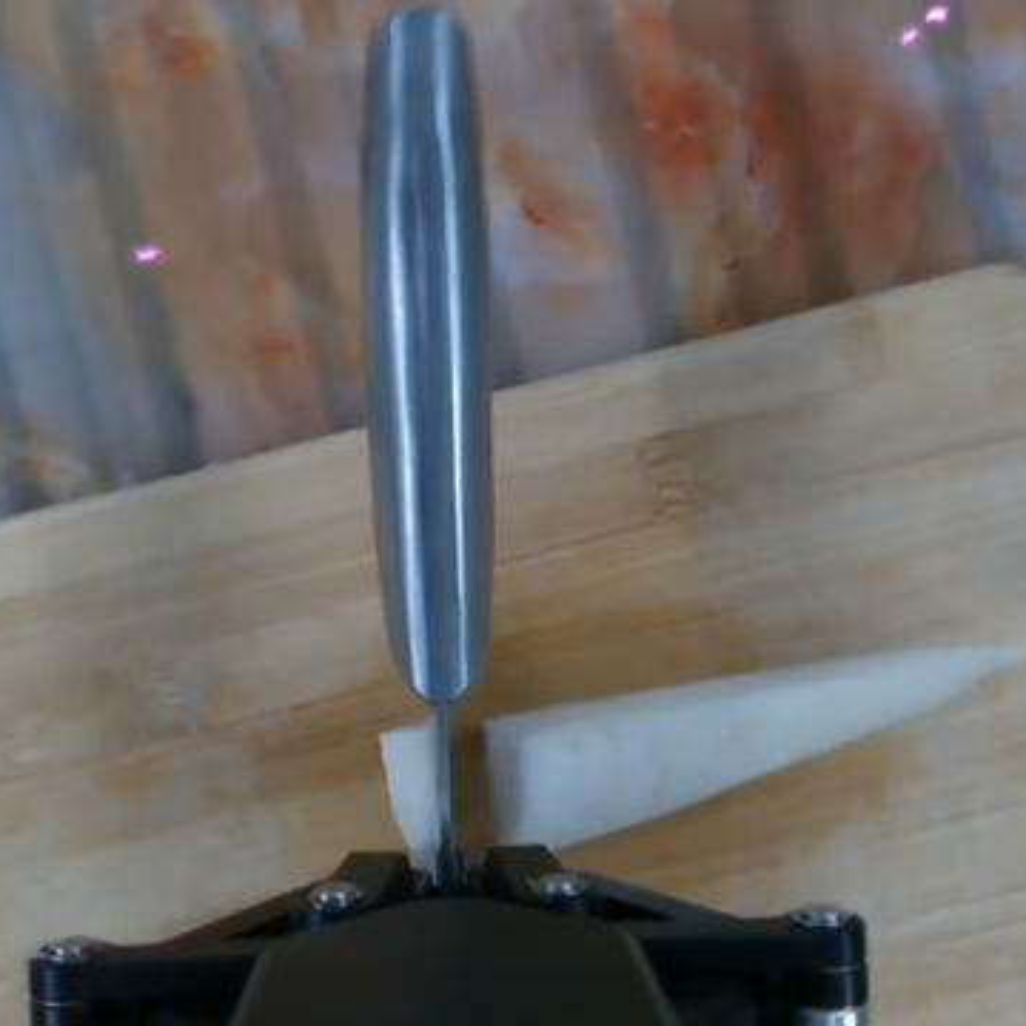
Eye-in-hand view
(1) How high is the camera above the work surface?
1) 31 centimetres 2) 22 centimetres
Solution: 1
